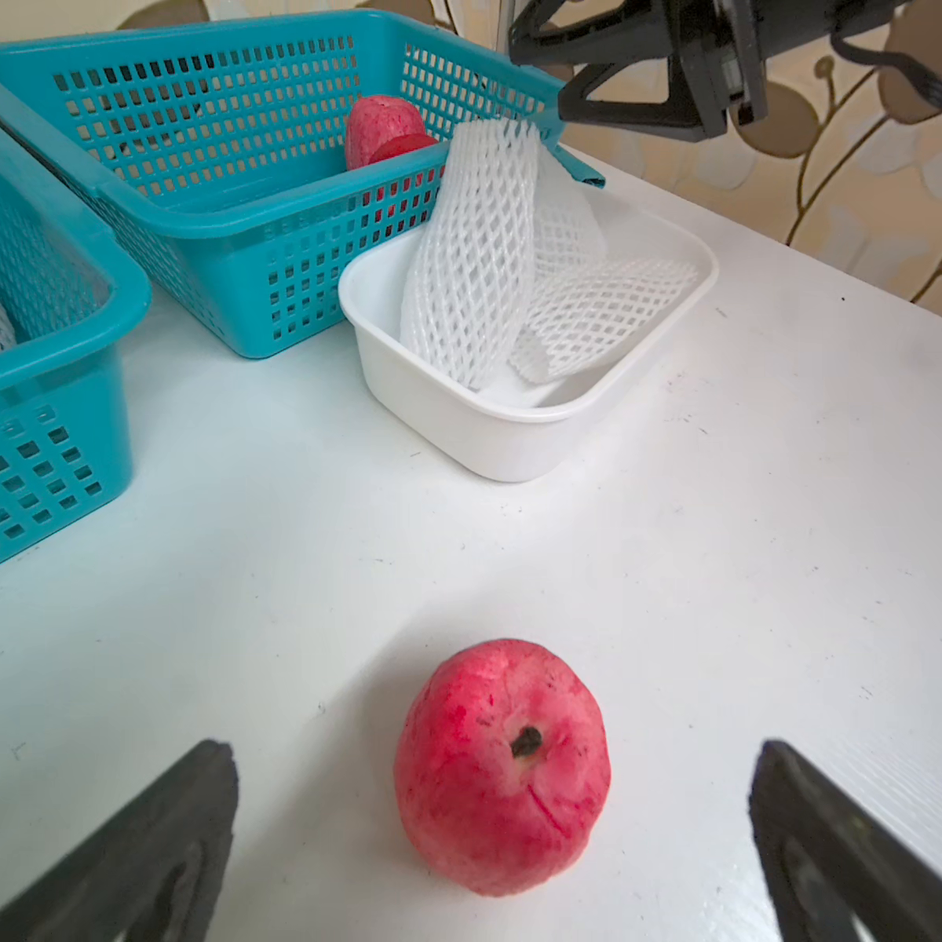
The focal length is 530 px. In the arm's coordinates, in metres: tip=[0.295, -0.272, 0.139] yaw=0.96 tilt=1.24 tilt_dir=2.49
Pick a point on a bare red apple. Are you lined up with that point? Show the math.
Bare red apple: pixel (502, 766)
Spot straight below the gripper: (462, 849)
Error right in the image ≈ 0.009 m
Error up in the image ≈ 0.016 m
Image right, in the arm's axes = (cos(yaw), sin(yaw)) = (cos(0.96), sin(0.96)) = (0.574, 0.819)
Image up, in the arm's axes = (-sin(yaw), cos(yaw)) = (-0.819, 0.574)
Move = error right · image right + error up · image up = 0.009 · (0.574, 0.819) + 0.016 · (-0.819, 0.574) = (-0.008, 0.017) m
New position = tip + move = (0.295, -0.272) + (-0.008, 0.017) = (0.287, -0.255) m
Distance to move = √((-0.008)² + 0.017²) = 0.019 m
Lined up (within 0.02 m)? 0.019 < 0.02, so yes
